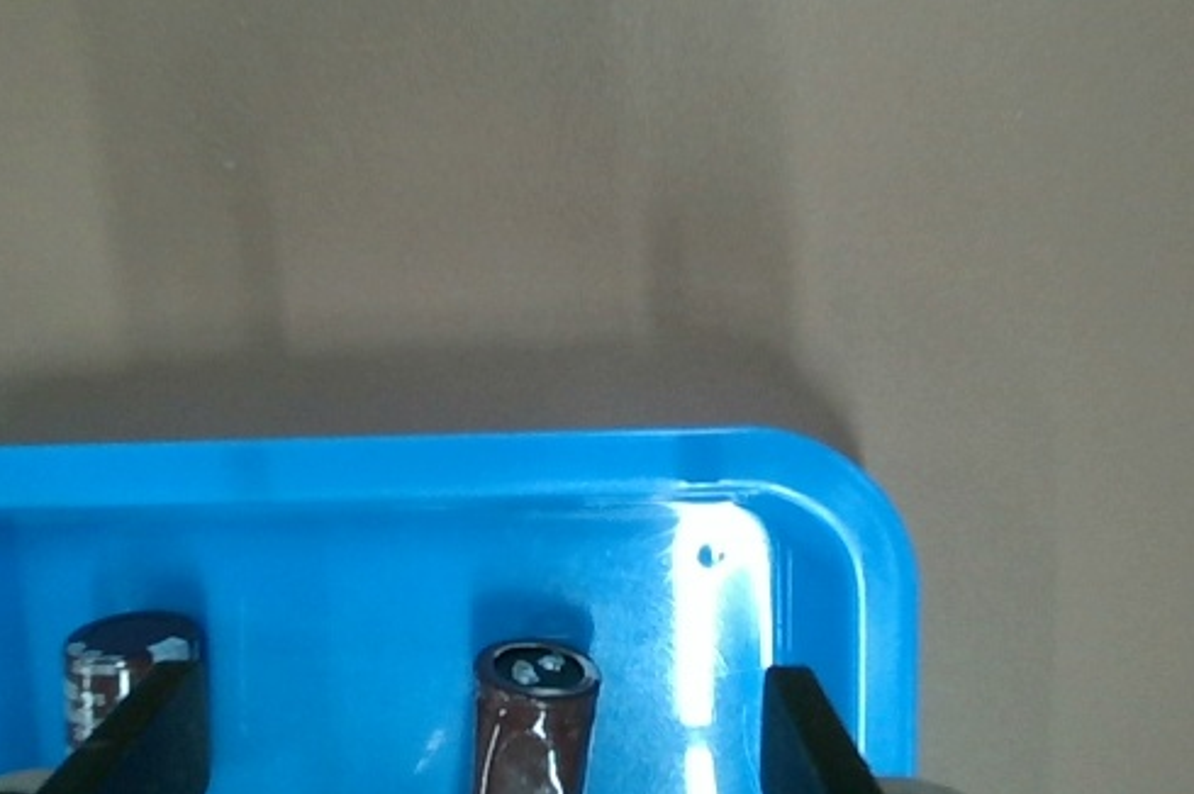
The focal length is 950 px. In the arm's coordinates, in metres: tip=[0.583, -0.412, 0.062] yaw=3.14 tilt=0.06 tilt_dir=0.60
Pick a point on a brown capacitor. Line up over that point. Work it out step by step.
Brown capacitor: pixel (539, 688)
Where the gripper would land: (516, 580)
Gap right in the picture ≈ 0.007 m
Gap up in the picture ≈ -0.015 m
Picture right, in the arm's axes = (cos(yaw), sin(yaw)) = (cos(3.14), sin(3.14)) = (-1.000, 0.002)
Picture up, in the arm's axes = (-sin(yaw), cos(yaw)) = (-0.002, -1.000)
Move = gap right × picture right + gap up × picture up = 0.007 × (-1.000, 0.002) + (-0.015) × (-0.002, -1.000) = (-0.007, 0.015) m
Goal = tip + move = (0.583, -0.412) + (-0.007, 0.015) = (0.576, -0.397) m
Length of the move = √((-0.007)² + 0.015²) = 0.017 m
Lined up already (within 0.02 m)? 0.017 < 0.02, so yes
